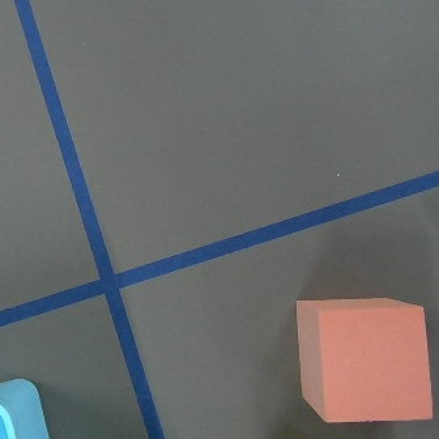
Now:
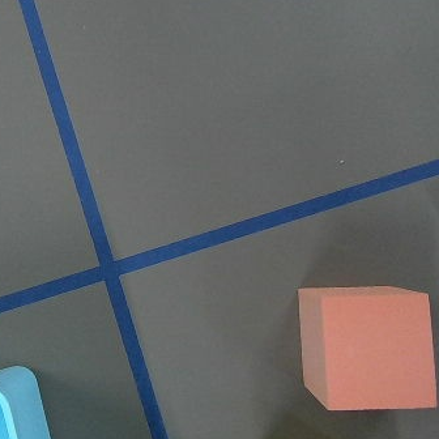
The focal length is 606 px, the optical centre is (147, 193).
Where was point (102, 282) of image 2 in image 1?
[103, 295]
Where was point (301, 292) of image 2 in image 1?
[299, 304]
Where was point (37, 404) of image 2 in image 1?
[38, 417]
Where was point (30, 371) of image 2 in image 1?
[32, 384]
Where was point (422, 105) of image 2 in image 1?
[417, 119]
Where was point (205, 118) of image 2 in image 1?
[204, 132]
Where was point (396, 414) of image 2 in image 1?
[394, 425]
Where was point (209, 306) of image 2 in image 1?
[209, 318]
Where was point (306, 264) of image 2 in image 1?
[304, 277]
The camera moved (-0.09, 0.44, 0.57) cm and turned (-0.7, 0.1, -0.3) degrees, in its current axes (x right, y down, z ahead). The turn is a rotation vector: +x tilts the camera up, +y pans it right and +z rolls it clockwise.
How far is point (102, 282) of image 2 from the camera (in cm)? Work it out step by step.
In image 1: (103, 295)
Lens distortion: small
With the camera's turn undone = (103, 295) rotated by (0.7, -0.1, 0.3) degrees = (102, 287)
Shift in y = 287 − 282 = 5 px, too small to triangulate
Estimated depth ≈ 40.0 cm
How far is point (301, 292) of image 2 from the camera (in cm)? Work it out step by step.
In image 1: (299, 304)
Lens distortion: small
With the camera's turn undone = (299, 304) rotated by (0.7, -0.1, 0.3) degrees = (297, 297)
Shift in y = 297 − 292 = 5 px, too small to triangulate
Estimated depth ≈ 39.1 cm
